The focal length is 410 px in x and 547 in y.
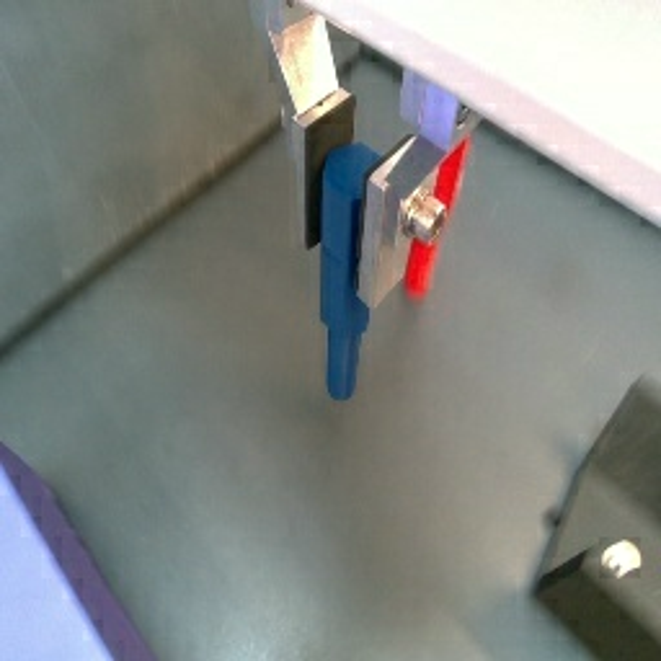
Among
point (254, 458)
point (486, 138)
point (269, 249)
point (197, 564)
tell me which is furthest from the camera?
point (486, 138)

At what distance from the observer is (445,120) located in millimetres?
105

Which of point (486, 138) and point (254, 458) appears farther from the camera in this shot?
point (486, 138)

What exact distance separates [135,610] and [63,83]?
0.743 ft

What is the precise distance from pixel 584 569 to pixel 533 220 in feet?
0.656

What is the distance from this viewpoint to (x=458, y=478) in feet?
0.666

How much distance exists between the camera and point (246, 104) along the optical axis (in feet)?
1.020

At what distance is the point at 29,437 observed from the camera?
210 millimetres

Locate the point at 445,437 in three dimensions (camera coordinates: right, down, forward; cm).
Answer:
(6.5, 4.1, 21.3)

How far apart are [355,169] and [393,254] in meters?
0.025

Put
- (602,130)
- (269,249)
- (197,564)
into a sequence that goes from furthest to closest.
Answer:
1. (269,249)
2. (197,564)
3. (602,130)

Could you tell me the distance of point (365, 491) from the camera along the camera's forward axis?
20.0 cm

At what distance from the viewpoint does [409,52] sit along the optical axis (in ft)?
0.253

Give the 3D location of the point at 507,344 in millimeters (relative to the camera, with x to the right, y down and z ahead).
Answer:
(110, 5, 240)

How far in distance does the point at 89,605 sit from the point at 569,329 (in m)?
0.265

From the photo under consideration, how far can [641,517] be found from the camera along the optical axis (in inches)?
7.43

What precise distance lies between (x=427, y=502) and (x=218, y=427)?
11.1 centimetres

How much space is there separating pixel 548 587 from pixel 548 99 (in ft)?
0.519

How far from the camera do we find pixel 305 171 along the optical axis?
13.7 cm

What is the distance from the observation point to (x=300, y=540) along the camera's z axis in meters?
0.189

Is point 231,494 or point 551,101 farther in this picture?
point 231,494

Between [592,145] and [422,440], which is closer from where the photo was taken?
[592,145]

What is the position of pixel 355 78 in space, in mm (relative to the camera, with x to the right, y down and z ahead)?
(30, -176, 371)
